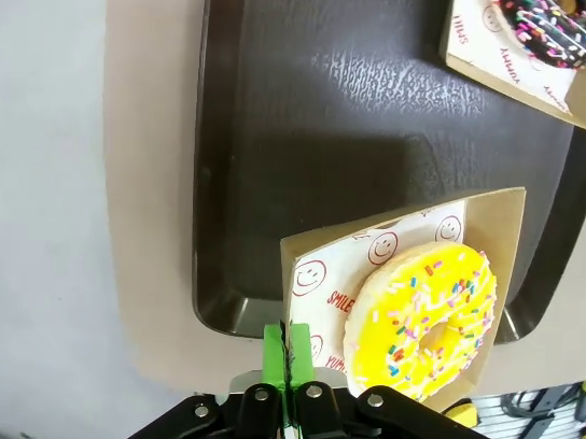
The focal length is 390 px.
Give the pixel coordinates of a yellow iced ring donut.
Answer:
(393, 320)

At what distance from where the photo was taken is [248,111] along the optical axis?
0.774 ft

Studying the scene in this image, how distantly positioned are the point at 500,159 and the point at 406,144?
7.4 centimetres

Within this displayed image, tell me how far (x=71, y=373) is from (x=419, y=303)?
70.94 inches

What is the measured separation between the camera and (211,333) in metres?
0.308

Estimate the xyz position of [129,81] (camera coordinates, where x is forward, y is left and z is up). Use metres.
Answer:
(0.227, 0.105, 0.090)

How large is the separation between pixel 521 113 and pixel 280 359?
23.6 cm

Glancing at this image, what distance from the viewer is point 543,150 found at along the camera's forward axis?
0.247 meters

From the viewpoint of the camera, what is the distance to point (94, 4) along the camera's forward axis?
890mm

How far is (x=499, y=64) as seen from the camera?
0.705ft

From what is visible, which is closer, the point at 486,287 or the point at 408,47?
the point at 486,287

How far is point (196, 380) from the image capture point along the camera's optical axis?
0.331 metres

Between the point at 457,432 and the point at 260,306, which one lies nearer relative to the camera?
the point at 457,432

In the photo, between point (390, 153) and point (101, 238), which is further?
point (101, 238)

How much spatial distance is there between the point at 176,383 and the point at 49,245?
44.87 inches

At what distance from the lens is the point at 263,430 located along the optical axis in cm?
8.4

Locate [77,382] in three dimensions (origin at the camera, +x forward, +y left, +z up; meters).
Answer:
(1.491, 0.992, -0.748)

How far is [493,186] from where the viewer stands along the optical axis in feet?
0.846
